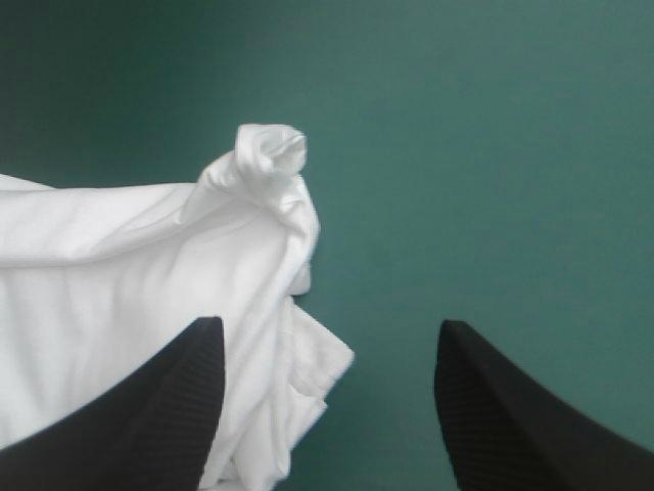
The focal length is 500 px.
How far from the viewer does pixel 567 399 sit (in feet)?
0.86

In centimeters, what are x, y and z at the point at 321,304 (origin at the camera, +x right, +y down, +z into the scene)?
(-0.2, 4.4, 26.7)

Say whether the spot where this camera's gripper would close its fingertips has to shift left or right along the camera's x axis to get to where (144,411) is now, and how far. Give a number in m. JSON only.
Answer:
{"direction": "left", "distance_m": 0.029}

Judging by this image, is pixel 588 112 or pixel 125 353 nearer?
pixel 125 353

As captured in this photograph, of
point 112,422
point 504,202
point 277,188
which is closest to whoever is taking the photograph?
point 112,422

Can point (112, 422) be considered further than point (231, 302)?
No

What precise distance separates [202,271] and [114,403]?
0.16m

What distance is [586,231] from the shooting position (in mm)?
284

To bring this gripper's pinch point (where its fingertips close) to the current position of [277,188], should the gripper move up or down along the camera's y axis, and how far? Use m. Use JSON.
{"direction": "up", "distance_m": 0.047}

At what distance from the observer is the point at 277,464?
222mm

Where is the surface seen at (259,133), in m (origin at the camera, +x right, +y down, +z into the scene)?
(-0.027, -0.036, 0.205)

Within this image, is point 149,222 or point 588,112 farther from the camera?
point 588,112

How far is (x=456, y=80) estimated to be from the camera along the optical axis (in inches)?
11.86

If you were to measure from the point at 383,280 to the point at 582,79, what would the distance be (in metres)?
0.17

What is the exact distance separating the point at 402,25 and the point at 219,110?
12.2 centimetres

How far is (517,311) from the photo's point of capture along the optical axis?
272 millimetres

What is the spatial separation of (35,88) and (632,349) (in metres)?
0.35

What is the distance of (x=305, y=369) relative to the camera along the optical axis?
9.95 inches

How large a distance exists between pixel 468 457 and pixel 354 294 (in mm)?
170

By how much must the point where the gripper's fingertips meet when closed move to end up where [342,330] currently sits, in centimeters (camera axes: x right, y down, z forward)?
(0.8, 2.5, 14.2)

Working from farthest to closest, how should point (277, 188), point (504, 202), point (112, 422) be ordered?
point (504, 202), point (277, 188), point (112, 422)

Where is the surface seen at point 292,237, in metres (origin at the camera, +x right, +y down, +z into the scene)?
(-0.015, 0.008, 0.236)

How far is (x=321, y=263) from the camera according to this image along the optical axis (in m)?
0.27

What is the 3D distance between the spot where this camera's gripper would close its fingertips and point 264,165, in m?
0.10

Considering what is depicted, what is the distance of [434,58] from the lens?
0.30 meters

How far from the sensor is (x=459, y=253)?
0.911 feet

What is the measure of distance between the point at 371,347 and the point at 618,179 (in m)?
0.17
